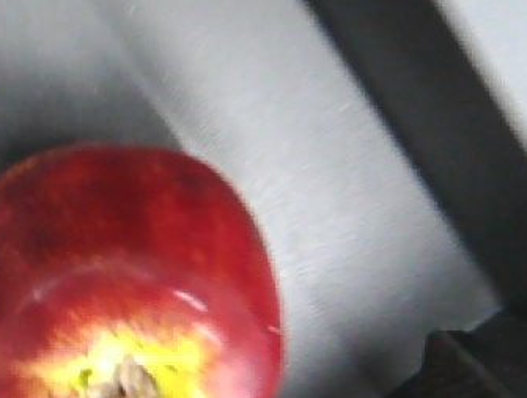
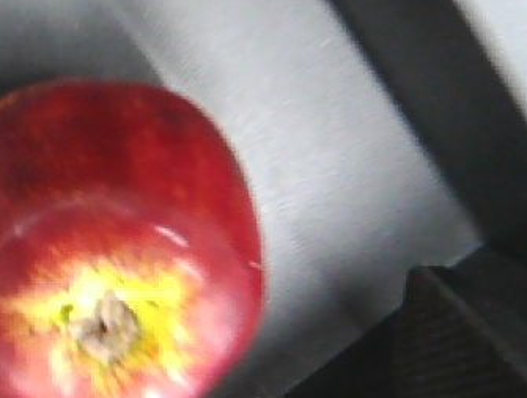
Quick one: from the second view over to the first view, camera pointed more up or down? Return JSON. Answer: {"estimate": "up"}
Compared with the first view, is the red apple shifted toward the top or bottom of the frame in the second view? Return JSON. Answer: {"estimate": "top"}
